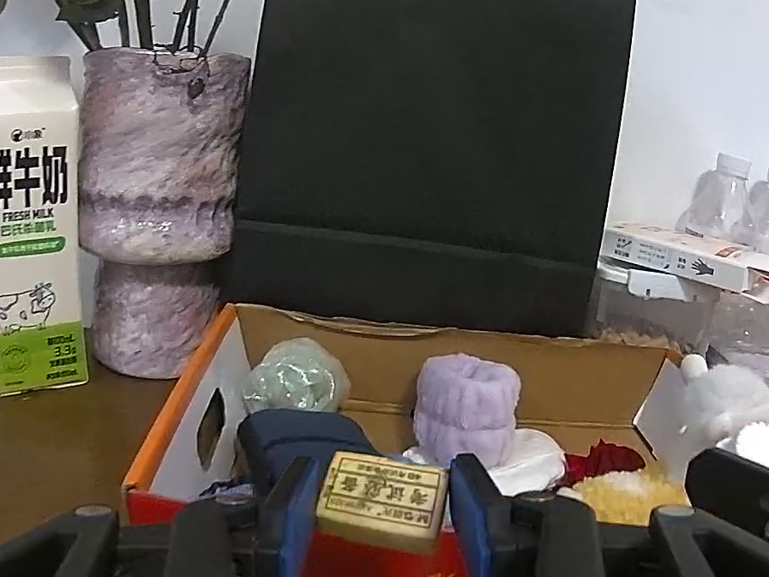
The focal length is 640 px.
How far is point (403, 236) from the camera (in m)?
0.430
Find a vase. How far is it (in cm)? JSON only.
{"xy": [158, 118], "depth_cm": 38.2}
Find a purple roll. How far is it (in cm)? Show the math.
Position in the image: (467, 397)
Edges: (416, 406), (515, 416)
Size in pixels = sqrt((515 - 416)^2 + (416 - 406)^2) = 100 px
True size ≈ 5.9 cm
Distance from the camera = focal length * true size / size in pixels = 640 * 5.9 / 100 = 37.8 cm
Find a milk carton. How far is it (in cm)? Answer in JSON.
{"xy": [25, 99], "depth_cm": 35.2}
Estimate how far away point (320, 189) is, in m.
0.420
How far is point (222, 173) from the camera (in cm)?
42.5
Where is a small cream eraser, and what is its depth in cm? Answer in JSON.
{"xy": [377, 501], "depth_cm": 13.4}
